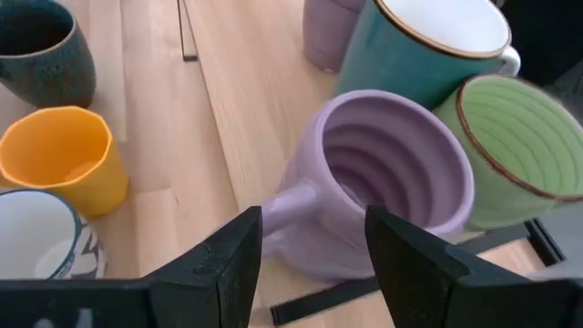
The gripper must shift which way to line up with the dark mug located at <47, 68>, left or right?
left
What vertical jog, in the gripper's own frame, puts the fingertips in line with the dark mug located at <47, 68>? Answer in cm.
The gripper should go 4.3 centimetres up.
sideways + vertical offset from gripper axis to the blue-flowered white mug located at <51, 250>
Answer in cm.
Go 19.9 centimetres left and 8.8 centimetres down.
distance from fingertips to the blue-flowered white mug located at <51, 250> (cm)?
It measures 23.9 centimetres.
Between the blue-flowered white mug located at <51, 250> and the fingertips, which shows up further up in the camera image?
In the camera image, the fingertips appear further up.
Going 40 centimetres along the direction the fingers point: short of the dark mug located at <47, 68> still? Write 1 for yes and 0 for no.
0
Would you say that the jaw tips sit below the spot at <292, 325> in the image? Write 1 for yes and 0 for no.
0.
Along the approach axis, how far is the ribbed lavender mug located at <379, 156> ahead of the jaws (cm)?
7.6 centimetres.
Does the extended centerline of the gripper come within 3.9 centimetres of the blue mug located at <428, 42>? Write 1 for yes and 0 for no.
0
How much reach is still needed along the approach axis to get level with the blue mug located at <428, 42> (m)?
Still 0.081 metres.
